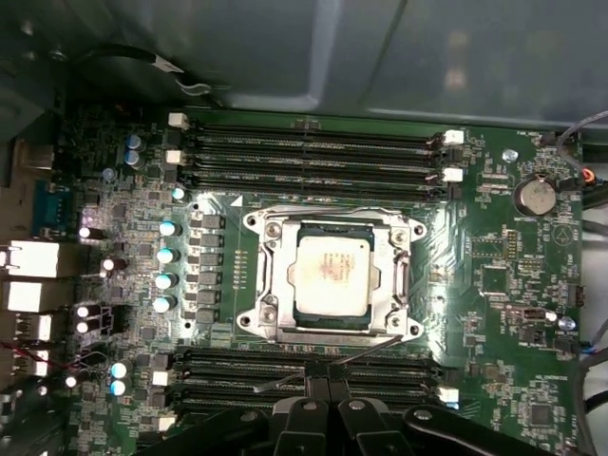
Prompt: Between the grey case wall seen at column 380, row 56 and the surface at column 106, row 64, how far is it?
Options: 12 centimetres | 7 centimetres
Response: 12 centimetres

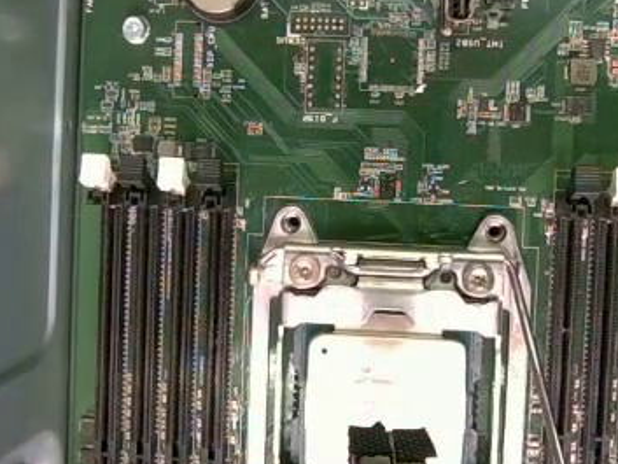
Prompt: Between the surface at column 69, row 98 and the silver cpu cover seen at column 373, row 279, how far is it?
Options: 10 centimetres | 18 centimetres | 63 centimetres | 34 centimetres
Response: 10 centimetres

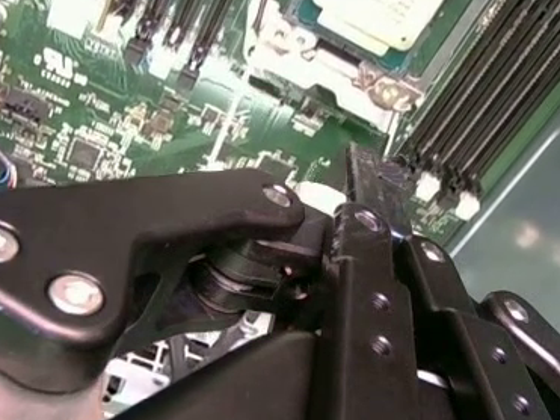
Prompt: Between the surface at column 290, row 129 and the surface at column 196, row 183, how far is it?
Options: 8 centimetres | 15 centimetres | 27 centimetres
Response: 15 centimetres

